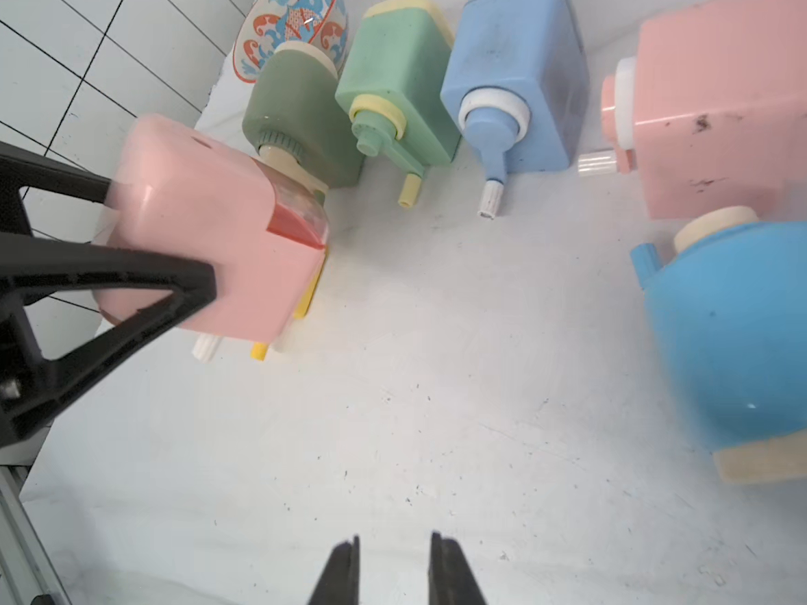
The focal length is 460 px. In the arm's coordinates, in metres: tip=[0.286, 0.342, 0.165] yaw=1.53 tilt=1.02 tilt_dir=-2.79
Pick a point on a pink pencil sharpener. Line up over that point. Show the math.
Pink pencil sharpener: at (730, 96)
Where the gripper would land: (569, 552)
Error right in the image ≈ 0.094 m
Error up in the image ≈ 0.136 m
Image right, in the arm's axes = (cos(yaw), sin(yaw)) = (cos(1.53), sin(1.53)) = (0.041, 0.999)
Image up, in the arm's axes = (-sin(yaw), cos(yaw)) = (-0.999, 0.041)
Move = error right × image right + error up × image up = 0.094 × (0.041, 0.999) + 0.136 × (-0.999, 0.041) = (-0.132, 0.099) m
Goal = tip + move = (0.286, 0.342) + (-0.132, 0.099) = (0.154, 0.441) m
Length of the move = √((-0.132)² + 0.099²) = 0.165 m
Lined up before the move (within 0.02 m)? 0.165 ≥ 0.02, so no
